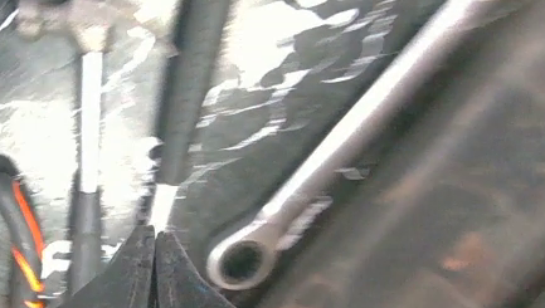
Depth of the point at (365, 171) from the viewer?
~31.0 centimeters
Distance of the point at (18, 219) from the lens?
~24.0 centimeters
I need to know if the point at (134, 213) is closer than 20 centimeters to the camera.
no
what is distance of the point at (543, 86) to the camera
~33.5 centimeters
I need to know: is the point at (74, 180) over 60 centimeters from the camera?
no
